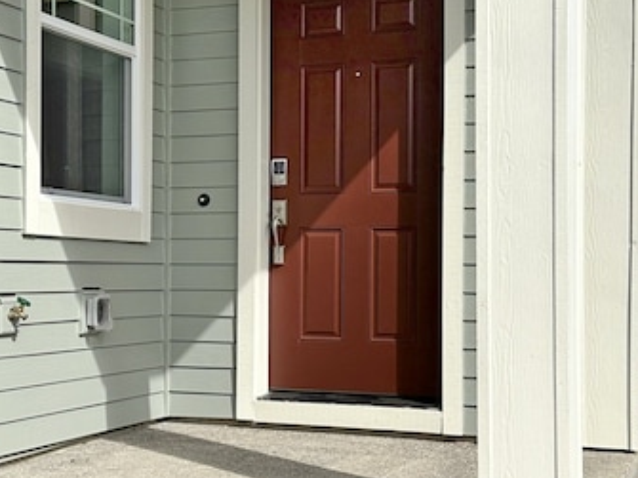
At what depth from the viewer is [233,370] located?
5.38 meters

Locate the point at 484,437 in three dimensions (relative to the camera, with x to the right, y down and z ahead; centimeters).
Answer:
(45, 54, 330)

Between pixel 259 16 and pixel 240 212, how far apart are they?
898 millimetres

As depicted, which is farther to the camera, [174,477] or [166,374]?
[166,374]

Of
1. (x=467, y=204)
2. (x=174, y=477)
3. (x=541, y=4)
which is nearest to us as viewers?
(x=541, y=4)

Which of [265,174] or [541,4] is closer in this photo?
[541,4]

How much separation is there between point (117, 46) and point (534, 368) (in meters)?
2.54

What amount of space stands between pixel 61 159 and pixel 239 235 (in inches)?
41.8

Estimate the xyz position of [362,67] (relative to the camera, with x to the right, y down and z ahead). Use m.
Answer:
(0.20, -0.77, 5.36)

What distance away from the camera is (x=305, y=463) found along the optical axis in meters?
4.42

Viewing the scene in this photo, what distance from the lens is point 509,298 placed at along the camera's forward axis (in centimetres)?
328

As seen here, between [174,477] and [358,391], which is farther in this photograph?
[358,391]

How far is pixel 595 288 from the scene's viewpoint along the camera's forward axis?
5066 millimetres

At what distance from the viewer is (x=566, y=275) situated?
322cm

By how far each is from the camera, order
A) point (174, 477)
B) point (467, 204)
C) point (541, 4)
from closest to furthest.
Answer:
point (541, 4), point (174, 477), point (467, 204)

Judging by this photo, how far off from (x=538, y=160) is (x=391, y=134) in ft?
6.90

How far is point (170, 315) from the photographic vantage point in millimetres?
5447

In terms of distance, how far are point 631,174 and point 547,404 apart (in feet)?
6.58

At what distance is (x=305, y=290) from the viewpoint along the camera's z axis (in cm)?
543

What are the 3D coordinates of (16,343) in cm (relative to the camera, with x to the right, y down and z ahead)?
(-110, 38, 425)

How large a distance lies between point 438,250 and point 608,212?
28.6 inches

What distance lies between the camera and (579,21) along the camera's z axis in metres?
3.38

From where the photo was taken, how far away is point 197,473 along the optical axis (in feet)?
13.7
